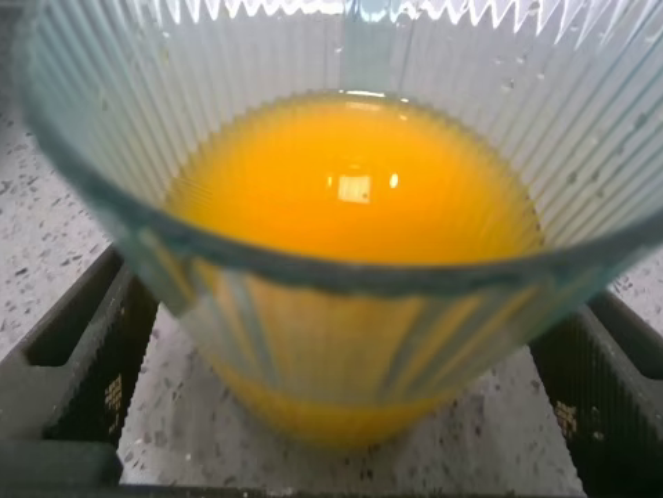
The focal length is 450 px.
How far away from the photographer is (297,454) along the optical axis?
12.3cm

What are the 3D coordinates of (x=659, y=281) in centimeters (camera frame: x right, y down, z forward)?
(11.2, 1.1, 16.1)

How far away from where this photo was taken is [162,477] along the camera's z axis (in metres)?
0.118

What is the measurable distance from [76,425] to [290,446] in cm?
6.8

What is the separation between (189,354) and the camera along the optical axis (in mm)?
137

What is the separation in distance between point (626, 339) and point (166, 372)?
11.8cm

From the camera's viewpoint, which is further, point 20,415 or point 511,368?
point 511,368

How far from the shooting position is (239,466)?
12.1 centimetres

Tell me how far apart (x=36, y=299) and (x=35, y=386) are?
93mm

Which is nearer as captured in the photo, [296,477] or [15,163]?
[296,477]

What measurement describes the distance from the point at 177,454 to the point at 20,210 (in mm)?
114

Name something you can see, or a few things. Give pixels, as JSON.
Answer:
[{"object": "cup", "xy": [363, 263]}]

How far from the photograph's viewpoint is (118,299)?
8.7 cm

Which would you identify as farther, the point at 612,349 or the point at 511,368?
the point at 511,368

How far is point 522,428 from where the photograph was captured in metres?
0.131

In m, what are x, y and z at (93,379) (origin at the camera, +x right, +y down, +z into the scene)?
(-0.042, 0.023, 0.075)

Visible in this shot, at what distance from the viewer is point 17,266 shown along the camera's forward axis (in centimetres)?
15.1

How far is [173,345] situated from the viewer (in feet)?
0.454
